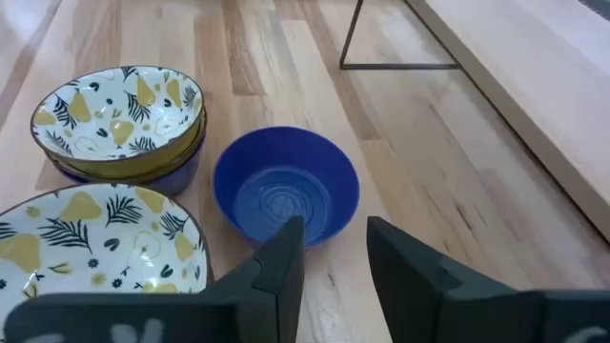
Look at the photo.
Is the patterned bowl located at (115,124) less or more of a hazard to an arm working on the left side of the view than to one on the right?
more
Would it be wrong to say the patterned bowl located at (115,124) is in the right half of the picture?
yes
